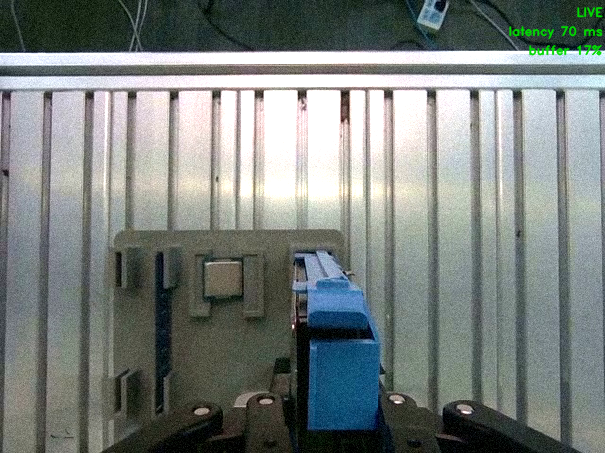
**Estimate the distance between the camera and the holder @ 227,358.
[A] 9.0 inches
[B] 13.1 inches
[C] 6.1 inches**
B

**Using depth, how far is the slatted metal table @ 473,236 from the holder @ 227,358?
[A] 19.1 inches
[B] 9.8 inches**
B

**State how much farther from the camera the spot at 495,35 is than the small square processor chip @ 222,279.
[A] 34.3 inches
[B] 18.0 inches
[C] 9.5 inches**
A

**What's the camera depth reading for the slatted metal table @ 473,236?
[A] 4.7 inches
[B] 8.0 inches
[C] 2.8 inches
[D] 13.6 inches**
D

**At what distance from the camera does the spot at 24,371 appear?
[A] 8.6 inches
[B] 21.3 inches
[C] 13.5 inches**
C

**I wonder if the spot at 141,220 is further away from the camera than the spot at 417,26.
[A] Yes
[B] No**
B

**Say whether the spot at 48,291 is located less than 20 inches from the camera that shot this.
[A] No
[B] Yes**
B

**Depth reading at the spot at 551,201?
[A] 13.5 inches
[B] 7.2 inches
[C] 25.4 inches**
A

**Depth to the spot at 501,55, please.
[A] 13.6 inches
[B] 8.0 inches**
A

